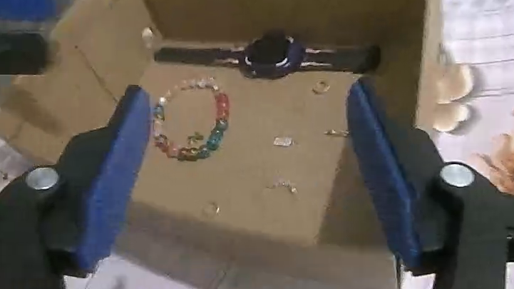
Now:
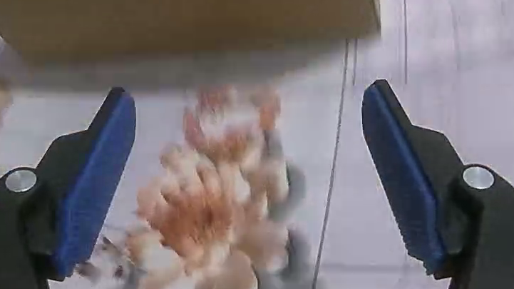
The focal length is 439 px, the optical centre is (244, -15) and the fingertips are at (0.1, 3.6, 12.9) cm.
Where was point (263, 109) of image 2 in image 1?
out of view
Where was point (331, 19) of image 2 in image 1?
[358, 273]
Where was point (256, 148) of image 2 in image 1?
out of view
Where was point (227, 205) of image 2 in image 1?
out of view
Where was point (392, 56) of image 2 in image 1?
out of view
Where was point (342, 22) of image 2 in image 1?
[367, 280]
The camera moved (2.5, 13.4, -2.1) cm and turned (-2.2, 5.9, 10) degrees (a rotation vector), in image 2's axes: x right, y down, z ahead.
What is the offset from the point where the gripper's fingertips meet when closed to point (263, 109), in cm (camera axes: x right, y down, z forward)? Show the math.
Same point in image 1: out of view, so can't triangulate
Estimated depth ≈ 24.1 cm
Right of the camera ≈ 1.1 cm
Down from the camera ≈ 7.0 cm
From the fingertips = (right, down, depth) − fingertips = (1.1, 7.0, 24.1) − (0.1, 3.6, 12.9) = (1.0, 3.4, 11.2) cm
Between the fingers? no
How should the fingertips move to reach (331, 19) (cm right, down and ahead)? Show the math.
Same point in image 1: (358, 273)
Lens distortion: too large to triangulate
Estimated depth ≈ 24.2 cm
Right of the camera = (x − centre x) × depth ÷ focal length = (331 − 244) × 24.2 ÷ 439 = 4.8 cm
Down from the camera = (y − centre y) × depth ÷ focal length = (19 − (-15)) × 24.2 ÷ 439 = 1.9 cm
From the fingertips = (right, down, depth) − fingertips = (4.8, 1.9, 24.2) − (0.1, 3.6, 12.9) = (4.7, -1.7, 11.3) cm
Between the fingers? no
